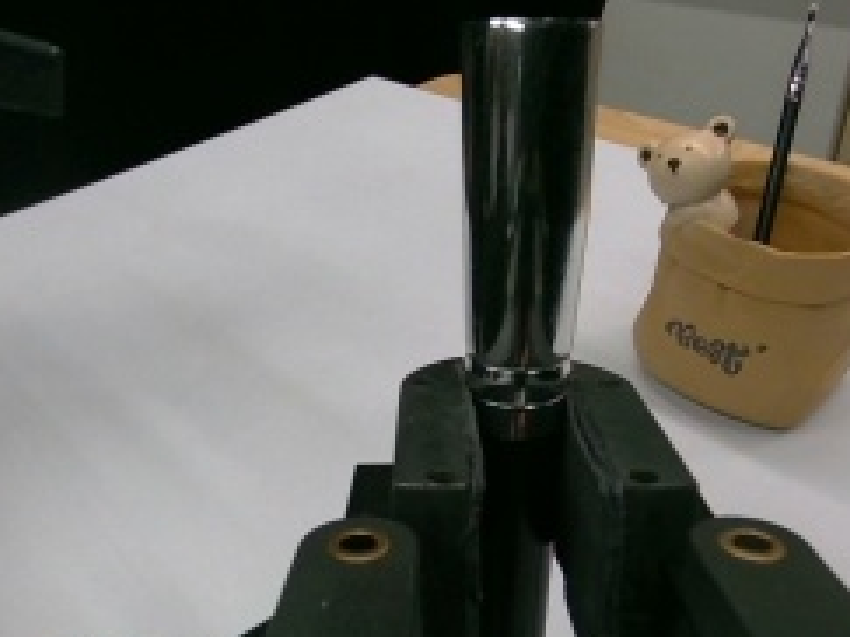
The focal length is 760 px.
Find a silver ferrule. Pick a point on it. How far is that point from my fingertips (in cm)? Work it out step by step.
Where the fingertips would meet: pixel (505, 422), depth ≈ 11.2 cm
Silver ferrule: pixel (526, 54), depth ≈ 6.5 cm
Ahead = object depth - fingertip depth = 6.5 - 11.2 = -4.7 cm
Right of the fingertips ≈ -0.2 cm
Down from the fingertips ≈ -3.4 cm
Total distance = √(ahead² + right² + down²) = √((-4.7)² + (-0.2)² + (-3.4)²) = 5.8 cm
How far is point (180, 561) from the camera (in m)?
0.26
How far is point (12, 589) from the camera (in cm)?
25.8
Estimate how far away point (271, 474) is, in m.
0.29
